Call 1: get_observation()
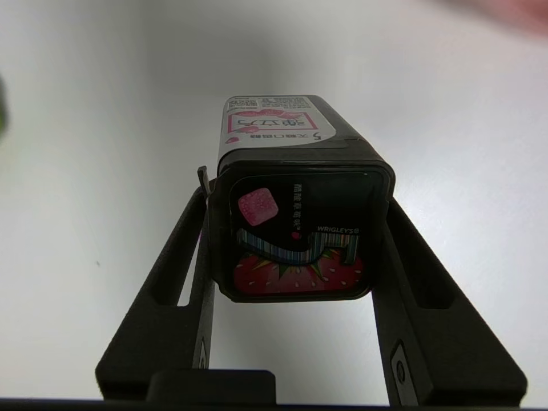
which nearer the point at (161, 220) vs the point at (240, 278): point at (240, 278)
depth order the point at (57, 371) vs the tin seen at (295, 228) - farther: point at (57, 371)
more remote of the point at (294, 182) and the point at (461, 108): point at (461, 108)
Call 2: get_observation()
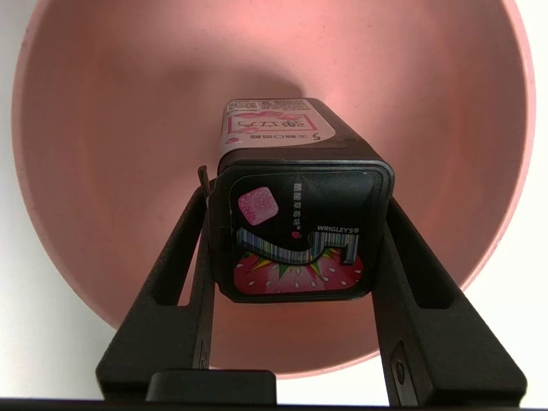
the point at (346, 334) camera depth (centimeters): 14.1
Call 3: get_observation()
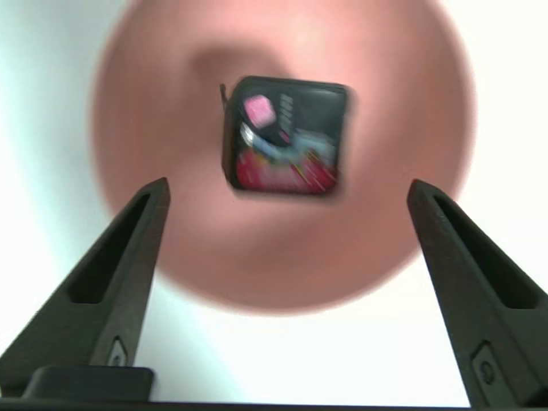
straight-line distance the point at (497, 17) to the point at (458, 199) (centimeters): 10.7
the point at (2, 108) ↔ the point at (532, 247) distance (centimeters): 34.3
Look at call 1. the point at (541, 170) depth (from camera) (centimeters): 23.7
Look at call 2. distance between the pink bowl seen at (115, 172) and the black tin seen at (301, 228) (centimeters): 9.1
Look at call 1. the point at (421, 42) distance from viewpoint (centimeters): 22.2
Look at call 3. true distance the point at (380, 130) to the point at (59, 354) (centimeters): 17.8
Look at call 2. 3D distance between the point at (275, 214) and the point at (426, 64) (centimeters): 9.6
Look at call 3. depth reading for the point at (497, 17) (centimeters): 22.1
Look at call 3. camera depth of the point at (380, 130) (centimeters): 19.8
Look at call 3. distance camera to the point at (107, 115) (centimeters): 14.9
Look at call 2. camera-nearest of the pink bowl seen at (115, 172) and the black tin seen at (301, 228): black tin
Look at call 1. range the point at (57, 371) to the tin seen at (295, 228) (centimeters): 30.4
